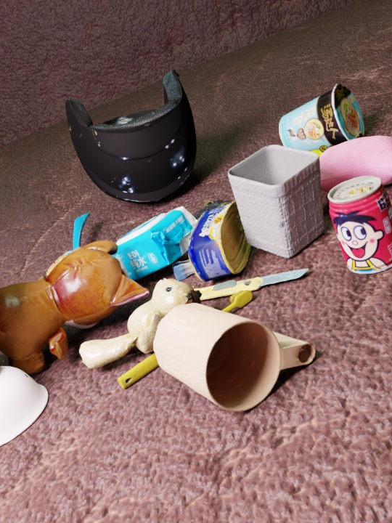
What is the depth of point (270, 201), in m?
0.815
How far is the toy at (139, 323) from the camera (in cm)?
76.6
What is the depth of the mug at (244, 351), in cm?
64.7
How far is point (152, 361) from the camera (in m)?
0.749
